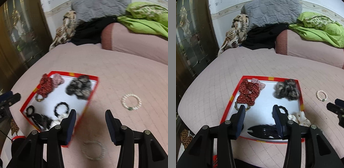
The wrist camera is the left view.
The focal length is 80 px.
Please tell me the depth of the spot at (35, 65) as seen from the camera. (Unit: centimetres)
64.5 centimetres.
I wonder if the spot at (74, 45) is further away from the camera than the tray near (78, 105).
Yes.
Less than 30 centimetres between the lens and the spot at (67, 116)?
Yes.
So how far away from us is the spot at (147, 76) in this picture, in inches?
11.6 inches.
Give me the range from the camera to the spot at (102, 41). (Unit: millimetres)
578 millimetres.
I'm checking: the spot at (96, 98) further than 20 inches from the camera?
No.
